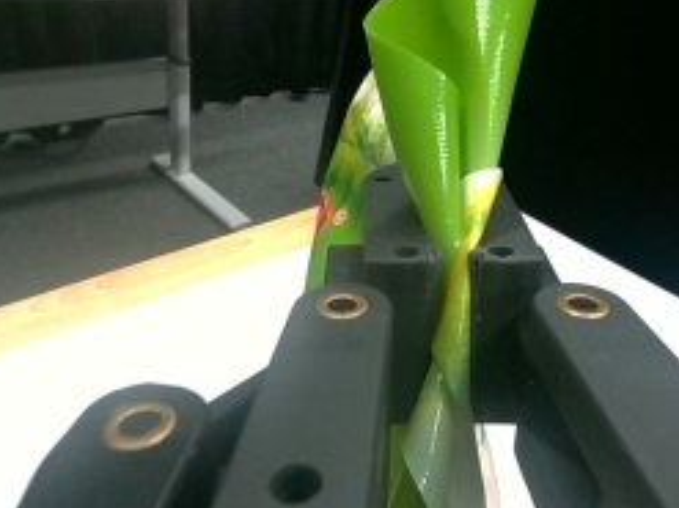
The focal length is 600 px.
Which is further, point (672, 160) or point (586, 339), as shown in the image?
point (672, 160)

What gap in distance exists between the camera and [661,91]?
3.152ft

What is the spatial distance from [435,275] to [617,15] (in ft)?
3.673

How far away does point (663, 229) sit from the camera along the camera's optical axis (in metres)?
0.999

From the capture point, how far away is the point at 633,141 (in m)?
1.017

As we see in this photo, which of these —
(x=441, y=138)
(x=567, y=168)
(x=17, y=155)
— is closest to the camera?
(x=441, y=138)

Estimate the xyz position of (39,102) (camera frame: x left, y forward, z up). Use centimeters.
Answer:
(78.4, 162.3, 40.0)

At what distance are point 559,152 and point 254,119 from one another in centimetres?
163.1

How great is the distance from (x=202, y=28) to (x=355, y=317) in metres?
2.384

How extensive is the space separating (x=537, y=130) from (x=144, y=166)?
1.364m

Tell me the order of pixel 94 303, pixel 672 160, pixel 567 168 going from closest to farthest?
pixel 94 303 < pixel 672 160 < pixel 567 168

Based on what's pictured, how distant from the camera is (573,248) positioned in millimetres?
583

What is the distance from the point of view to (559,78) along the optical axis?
1.121 metres

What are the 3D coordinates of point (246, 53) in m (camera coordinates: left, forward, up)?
(0.372, 2.425, 0.814)

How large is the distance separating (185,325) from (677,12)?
0.931m

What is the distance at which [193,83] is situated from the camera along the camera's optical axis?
2.351 metres

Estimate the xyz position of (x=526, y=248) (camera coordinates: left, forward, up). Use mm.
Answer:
(-27, 84, 1)

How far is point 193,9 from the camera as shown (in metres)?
2.189

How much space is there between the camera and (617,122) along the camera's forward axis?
40.78 inches

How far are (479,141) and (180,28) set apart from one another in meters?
1.768

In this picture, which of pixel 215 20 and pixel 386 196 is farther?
pixel 215 20

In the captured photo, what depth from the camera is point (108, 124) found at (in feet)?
7.488

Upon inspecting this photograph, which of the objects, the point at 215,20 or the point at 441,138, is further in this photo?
the point at 215,20
